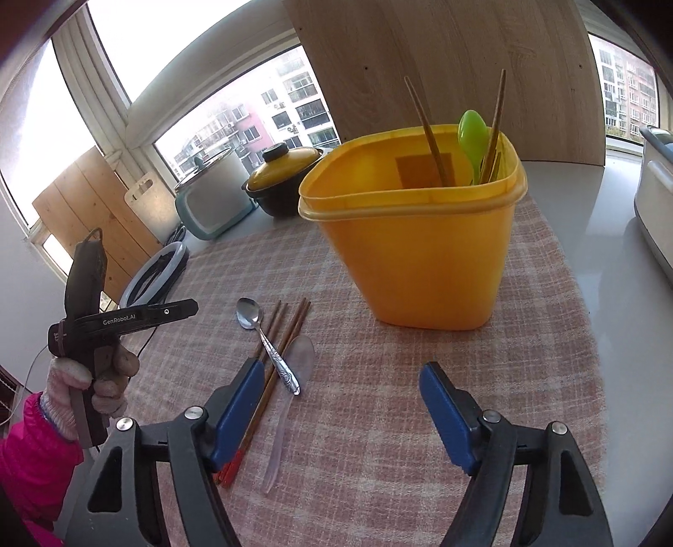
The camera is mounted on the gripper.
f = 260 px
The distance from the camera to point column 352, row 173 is 21 centimeters.
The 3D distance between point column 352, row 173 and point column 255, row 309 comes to 20 centimeters.
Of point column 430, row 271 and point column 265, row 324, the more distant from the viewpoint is point column 265, row 324.
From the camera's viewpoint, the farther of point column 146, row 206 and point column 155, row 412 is point column 146, row 206.
